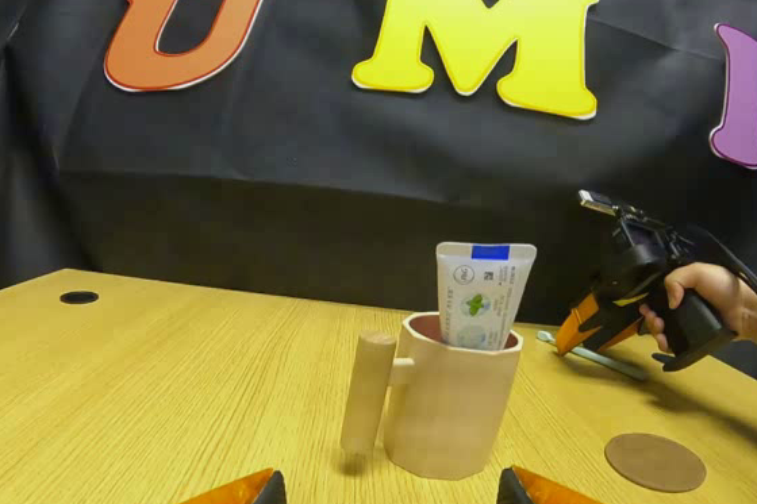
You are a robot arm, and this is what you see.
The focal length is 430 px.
line length the white toothpaste tube at column 480, row 268 to the cup at column 450, row 383	7.0 cm
width of the white toothpaste tube at column 480, row 268 in scene	4.0 cm
depth of the white toothpaste tube at column 480, row 268	19.4 cm
which nearer the cup at column 450, row 383 vs the round brown coaster at column 654, row 461	The cup
